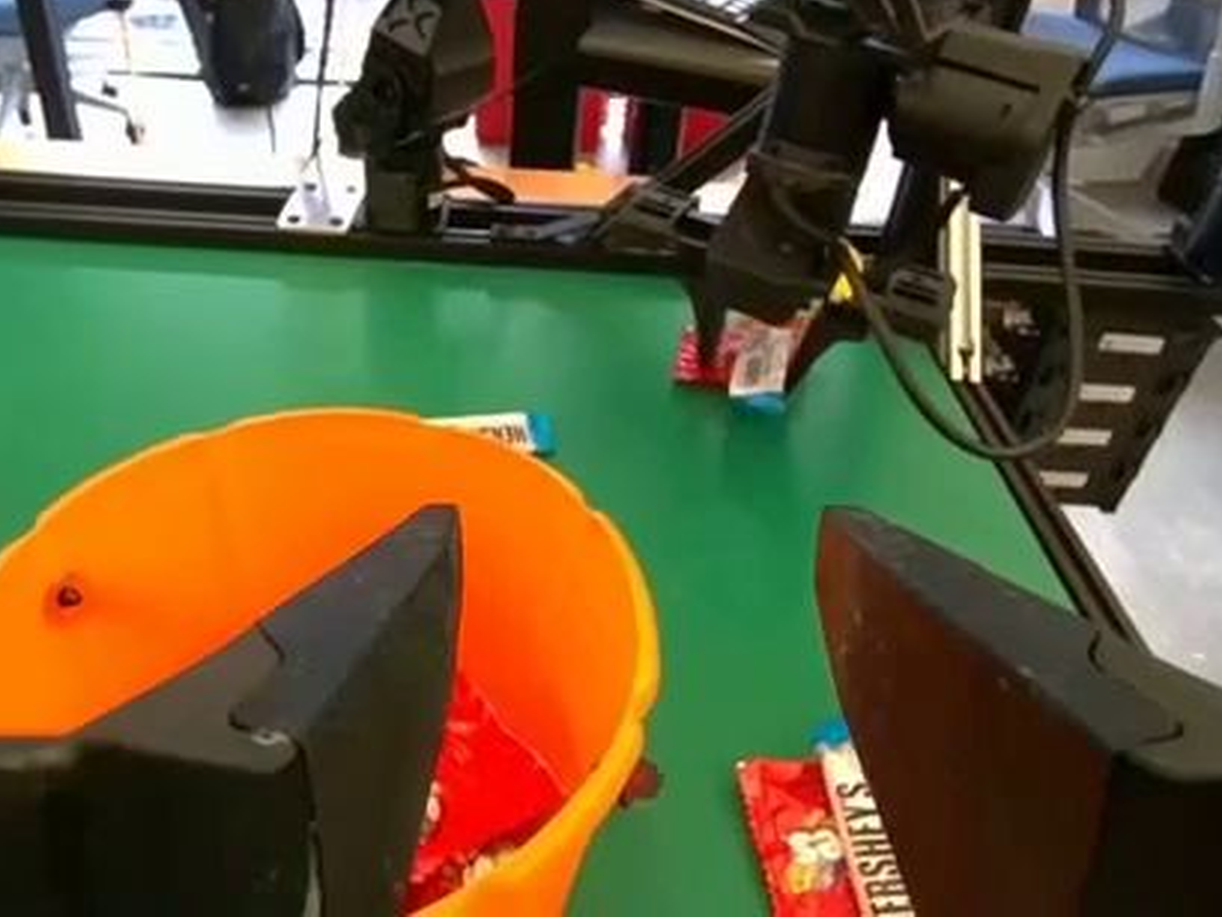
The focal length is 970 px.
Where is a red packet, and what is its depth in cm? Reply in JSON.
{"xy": [784, 784], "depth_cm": 35.5}
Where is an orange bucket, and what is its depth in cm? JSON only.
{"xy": [198, 530], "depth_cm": 30.8}
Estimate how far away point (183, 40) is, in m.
3.409
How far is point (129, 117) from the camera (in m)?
2.932
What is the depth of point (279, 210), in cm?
71.1
